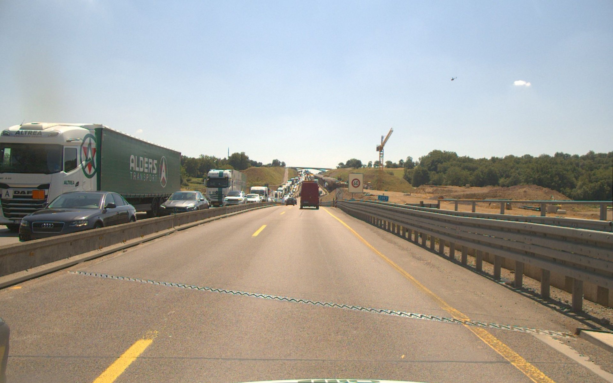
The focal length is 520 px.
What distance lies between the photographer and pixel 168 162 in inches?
1228

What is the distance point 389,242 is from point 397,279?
7086 mm

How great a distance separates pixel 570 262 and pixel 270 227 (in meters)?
15.0

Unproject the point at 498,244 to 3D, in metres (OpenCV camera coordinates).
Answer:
(3.59, 1.03, 9.88)

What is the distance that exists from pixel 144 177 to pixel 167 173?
4712 millimetres

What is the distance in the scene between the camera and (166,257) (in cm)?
1168

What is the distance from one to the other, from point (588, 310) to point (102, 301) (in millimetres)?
6685

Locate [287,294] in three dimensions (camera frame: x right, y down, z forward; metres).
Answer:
(-0.36, 1.51, 7.72)

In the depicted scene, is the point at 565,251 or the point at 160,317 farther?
the point at 565,251

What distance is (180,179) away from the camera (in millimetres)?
34142

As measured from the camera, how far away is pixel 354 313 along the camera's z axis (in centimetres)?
648

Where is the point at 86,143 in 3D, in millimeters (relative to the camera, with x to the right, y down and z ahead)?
(-8511, -1605, 19464)

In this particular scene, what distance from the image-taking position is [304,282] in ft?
29.1

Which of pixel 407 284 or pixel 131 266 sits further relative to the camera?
pixel 131 266

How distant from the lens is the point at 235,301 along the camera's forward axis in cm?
714

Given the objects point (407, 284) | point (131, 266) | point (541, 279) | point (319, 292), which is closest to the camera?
point (319, 292)

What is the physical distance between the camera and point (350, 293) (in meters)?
7.93

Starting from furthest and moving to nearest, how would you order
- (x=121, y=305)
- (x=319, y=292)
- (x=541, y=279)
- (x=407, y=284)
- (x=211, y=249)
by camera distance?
1. (x=211, y=249)
2. (x=541, y=279)
3. (x=407, y=284)
4. (x=319, y=292)
5. (x=121, y=305)

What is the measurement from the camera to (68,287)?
7951mm

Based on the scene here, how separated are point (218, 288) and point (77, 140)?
1314 centimetres

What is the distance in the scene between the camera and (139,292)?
7.63m

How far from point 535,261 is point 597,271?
164 cm

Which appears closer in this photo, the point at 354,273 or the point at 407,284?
the point at 407,284
